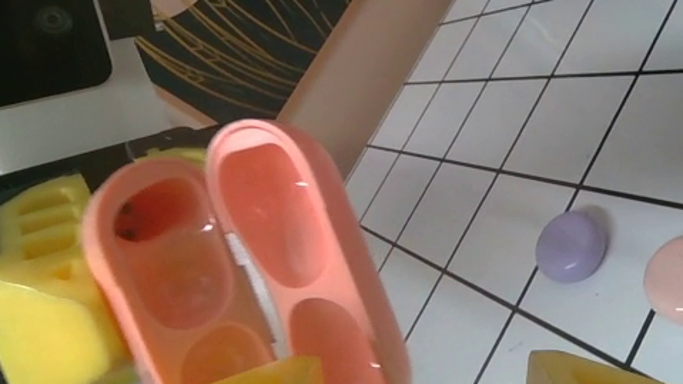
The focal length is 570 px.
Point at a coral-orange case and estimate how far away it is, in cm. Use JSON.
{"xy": [268, 186], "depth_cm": 10.3}
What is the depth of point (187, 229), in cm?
11.1
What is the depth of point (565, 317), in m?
0.36
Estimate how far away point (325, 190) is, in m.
0.10
